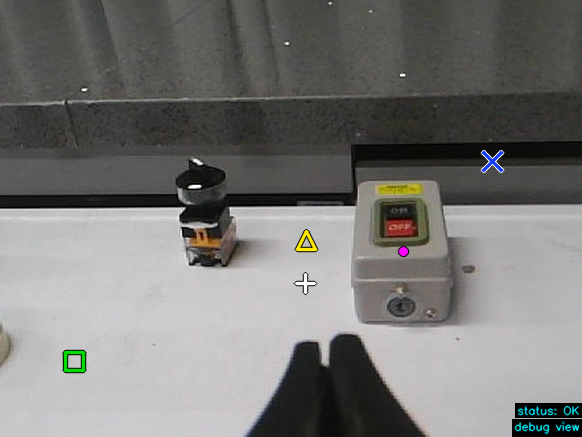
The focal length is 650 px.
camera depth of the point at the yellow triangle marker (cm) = 48.8
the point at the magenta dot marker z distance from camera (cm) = 37.2
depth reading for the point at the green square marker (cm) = 39.5
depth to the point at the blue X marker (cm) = 50.5
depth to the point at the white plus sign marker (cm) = 44.1
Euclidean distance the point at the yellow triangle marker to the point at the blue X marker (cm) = 16.0
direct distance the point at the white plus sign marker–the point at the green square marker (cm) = 15.1
